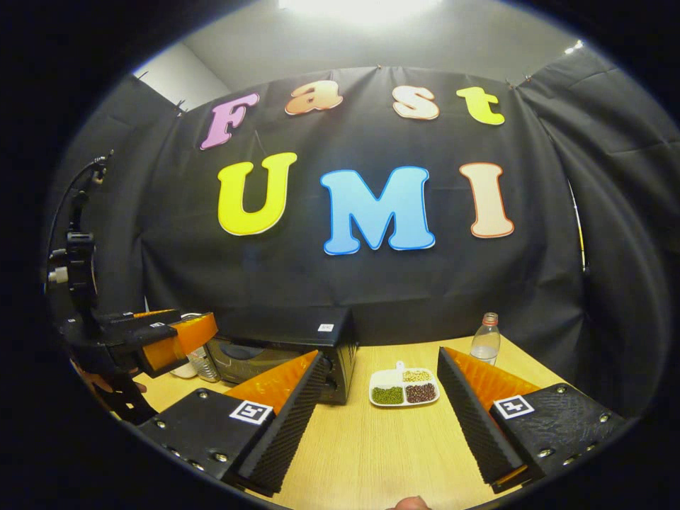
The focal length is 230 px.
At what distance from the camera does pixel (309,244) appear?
~64 cm
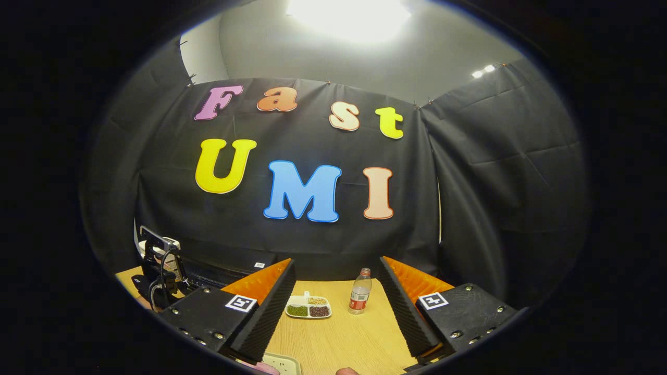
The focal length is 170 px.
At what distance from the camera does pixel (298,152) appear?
~72 cm
